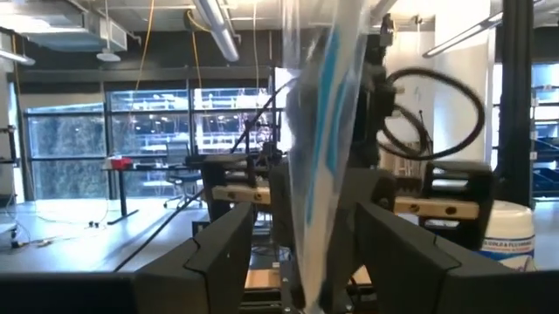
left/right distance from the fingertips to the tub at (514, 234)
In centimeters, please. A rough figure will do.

right 29 centimetres

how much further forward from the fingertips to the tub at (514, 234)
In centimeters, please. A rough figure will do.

about 21 centimetres

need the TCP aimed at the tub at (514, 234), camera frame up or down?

down

